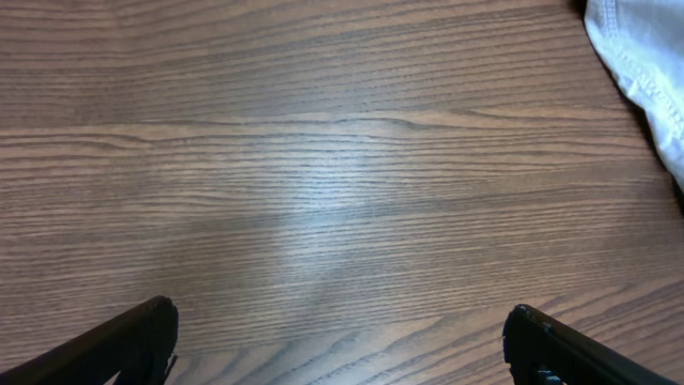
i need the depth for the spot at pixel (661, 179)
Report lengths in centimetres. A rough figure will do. 33 centimetres.
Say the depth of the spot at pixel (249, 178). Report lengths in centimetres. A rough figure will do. 25 centimetres.
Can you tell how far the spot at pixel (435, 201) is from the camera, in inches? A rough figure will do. 11 inches.
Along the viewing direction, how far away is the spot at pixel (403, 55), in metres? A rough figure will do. 0.28 metres.
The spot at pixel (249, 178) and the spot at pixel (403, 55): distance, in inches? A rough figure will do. 6 inches.
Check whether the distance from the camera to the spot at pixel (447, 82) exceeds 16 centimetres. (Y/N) Y.
